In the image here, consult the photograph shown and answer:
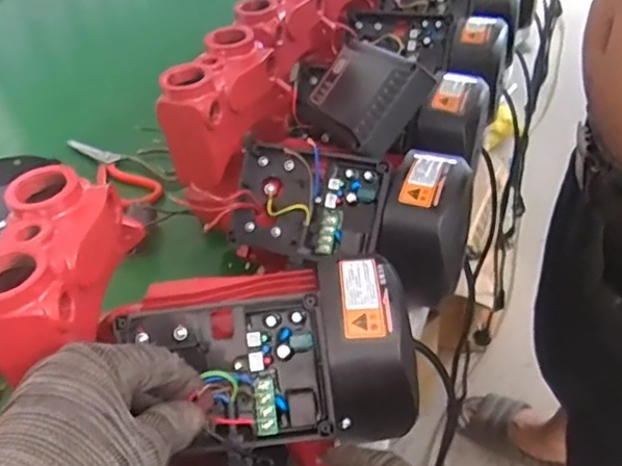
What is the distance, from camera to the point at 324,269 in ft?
1.335

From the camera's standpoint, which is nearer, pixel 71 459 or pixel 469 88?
pixel 71 459

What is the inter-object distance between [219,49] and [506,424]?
3.165 feet

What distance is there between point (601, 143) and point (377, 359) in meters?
0.327

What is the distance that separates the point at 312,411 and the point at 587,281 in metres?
0.343

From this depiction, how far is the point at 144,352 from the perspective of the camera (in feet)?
1.005

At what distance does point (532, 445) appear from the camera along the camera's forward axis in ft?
3.766

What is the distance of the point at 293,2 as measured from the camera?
58.6 centimetres

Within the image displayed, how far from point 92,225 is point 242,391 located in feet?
0.437

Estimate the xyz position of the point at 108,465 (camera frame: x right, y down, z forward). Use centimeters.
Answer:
(-8.4, 9.6, 24.7)

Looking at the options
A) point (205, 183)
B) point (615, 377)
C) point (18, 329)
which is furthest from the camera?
point (615, 377)

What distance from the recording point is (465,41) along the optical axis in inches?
26.08

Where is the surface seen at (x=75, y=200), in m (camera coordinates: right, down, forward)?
(-0.142, -0.020, 0.360)

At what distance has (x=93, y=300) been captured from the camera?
357 millimetres

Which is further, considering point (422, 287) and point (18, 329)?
point (422, 287)

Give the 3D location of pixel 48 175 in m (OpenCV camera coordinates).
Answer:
(-0.159, -0.035, 0.361)

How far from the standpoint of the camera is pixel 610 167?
0.526 m

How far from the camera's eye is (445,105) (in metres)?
0.563

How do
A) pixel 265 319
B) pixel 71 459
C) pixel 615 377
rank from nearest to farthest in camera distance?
pixel 71 459
pixel 265 319
pixel 615 377

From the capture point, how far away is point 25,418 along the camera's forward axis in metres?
0.249

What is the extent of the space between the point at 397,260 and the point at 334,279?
10.3 cm

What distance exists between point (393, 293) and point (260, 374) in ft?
0.320

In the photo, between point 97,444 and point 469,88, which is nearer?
point 97,444
